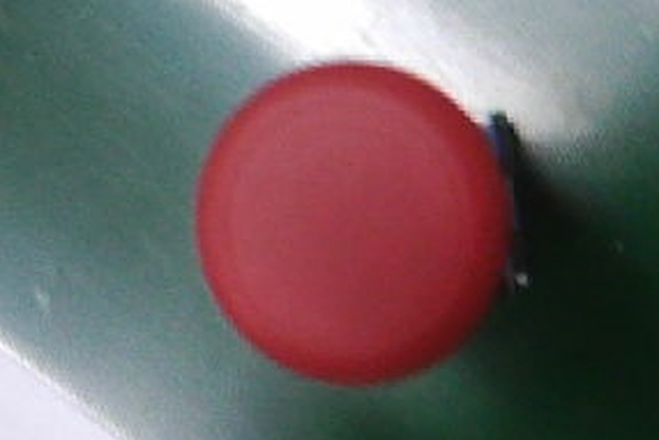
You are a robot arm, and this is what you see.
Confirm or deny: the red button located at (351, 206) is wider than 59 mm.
no
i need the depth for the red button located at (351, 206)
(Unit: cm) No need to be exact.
~10 cm
